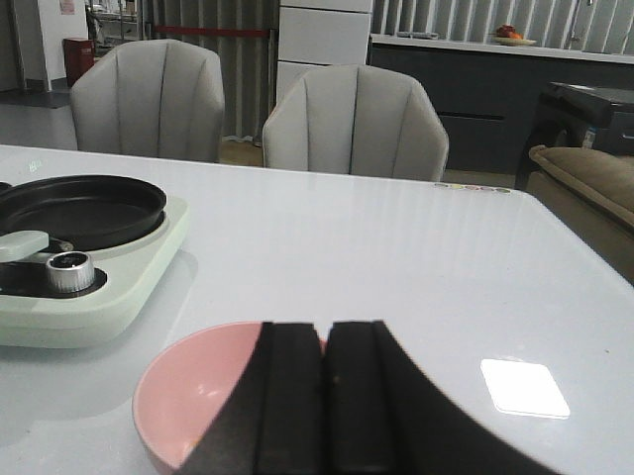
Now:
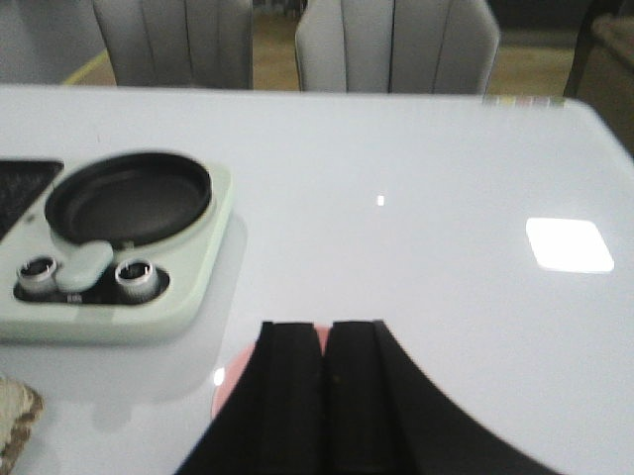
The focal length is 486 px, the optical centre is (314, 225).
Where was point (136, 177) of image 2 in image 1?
[86, 200]
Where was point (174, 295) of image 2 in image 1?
[111, 290]
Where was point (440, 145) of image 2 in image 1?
[397, 211]
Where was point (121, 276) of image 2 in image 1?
[53, 264]
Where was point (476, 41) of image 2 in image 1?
[428, 146]
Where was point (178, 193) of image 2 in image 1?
[129, 215]
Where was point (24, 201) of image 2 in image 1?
out of view
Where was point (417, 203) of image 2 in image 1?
[375, 251]
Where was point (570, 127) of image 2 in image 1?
[517, 205]
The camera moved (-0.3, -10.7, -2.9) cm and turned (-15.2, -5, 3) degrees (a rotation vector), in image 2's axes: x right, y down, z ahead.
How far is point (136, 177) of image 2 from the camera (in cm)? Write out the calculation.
Same point in image 1: (86, 200)
Lens distortion: small
Corrected for the turn = (86, 200) rotated by (15.2, 5, -3) degrees = (122, 81)
Parallax in y = 81 - 177 = -96 px
Pixels from centre = 81 - 225 = -144 px
Depth = (focal length · move down - pixels from centre · move ahead) / parallax = (486 · (-10.7) - (-144) · (-2.9)) / (-96) = (-5200.2 - 417.6) / (-96) = -5617.8 / (-96) = 58.5 cm
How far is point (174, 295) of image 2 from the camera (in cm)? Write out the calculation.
Same point in image 1: (111, 290)
Lens distortion: small
Corrected for the turn = (111, 290) rotated by (15.2, 5, -3) degrees = (160, 169)
Parallax in y = 169 - 295 = -126 px
Pixels from centre = 169 - 225 = -56 px
Depth = (focal length · move down - pixels from centre · move ahead) / parallax = (486 · (-10.7) - (-56) · (-2.9)) / (-126) = (-5200.2 - 162.4) / (-126) = -5362.6 / (-126) = 42.6 cm
